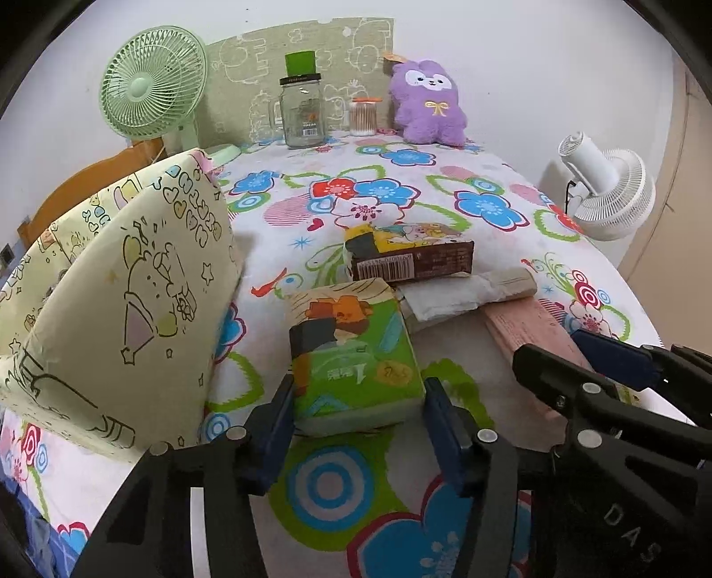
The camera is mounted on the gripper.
The z-distance from the camera to the surface at x=482, y=262 is 18.9 centimeters.
The camera's distance to the surface at x=188, y=333 comes out to 11.1 centimeters.
Of the surface at x=169, y=131 and the surface at x=243, y=367, the more distant from the viewpoint is the surface at x=169, y=131.
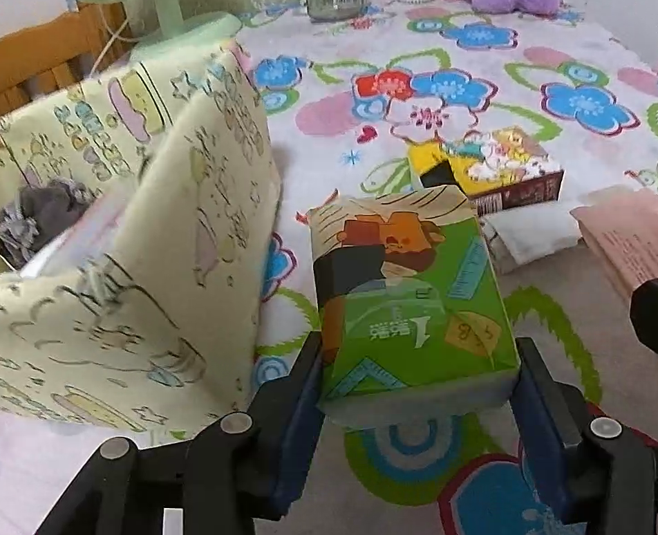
The z-distance from the camera to the surface at x=224, y=171 is 16.1 centimeters.
The camera's distance to the surface at x=132, y=207 comes out to 10.8 centimeters.
Of the surface at x=643, y=408 and the surface at x=558, y=483, the more distant from the viewpoint is the surface at x=643, y=408.
